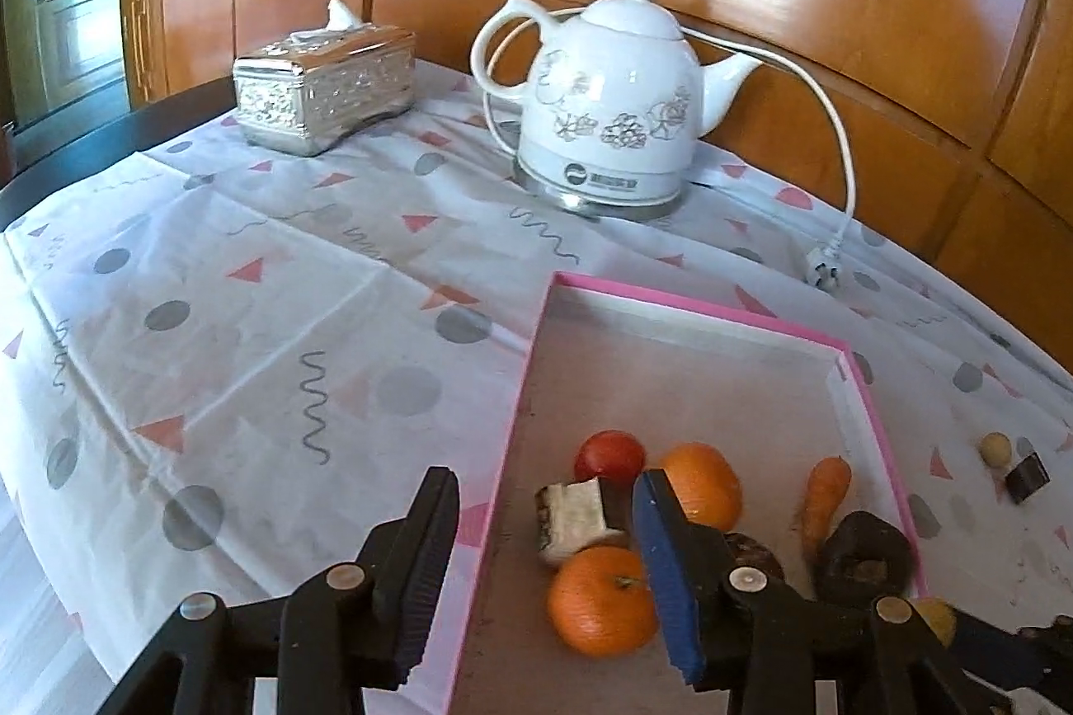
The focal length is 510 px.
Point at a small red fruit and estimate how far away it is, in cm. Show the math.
Location: (609, 454)
Edges: (578, 453), (645, 461)
Size in the image = sqrt((645 - 578)**2 + (461 - 453)**2) = 67 px
Real size ~ 2.7 cm
Distance from the camera = focal length * real size / size in the image = 510 * 2.7 / 67 = 20.6 cm
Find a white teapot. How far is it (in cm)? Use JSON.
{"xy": [618, 101], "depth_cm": 32.9}
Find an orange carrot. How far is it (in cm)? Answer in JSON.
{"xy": [829, 480], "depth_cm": 20.7}
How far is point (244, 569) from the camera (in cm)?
15.3
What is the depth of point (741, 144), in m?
0.463
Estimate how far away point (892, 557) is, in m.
0.162
